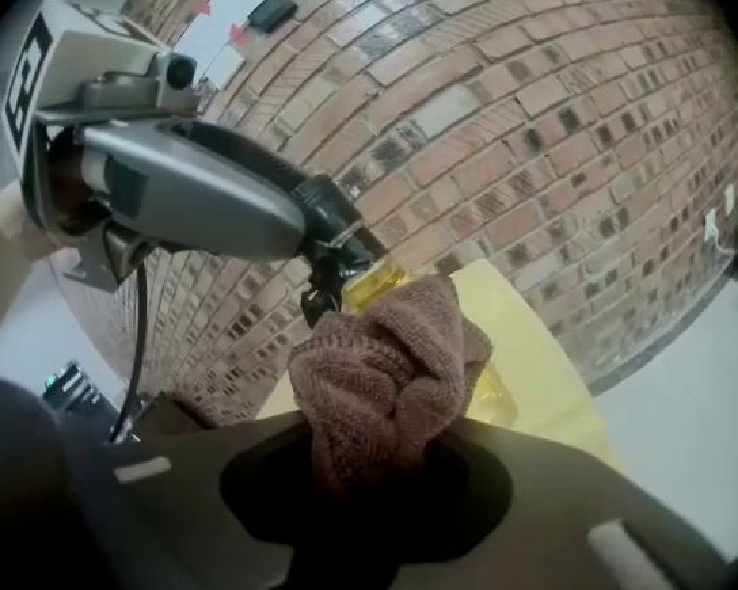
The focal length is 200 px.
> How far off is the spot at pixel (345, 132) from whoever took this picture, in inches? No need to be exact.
Around 13 in
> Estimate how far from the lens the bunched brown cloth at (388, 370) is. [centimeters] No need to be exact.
Around 7 cm
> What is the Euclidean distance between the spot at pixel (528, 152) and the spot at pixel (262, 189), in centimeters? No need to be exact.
Around 45 cm
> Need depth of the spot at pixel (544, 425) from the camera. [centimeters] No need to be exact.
Around 11 cm
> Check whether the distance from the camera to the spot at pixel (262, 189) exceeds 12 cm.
No
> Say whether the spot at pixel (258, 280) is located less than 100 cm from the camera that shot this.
Yes
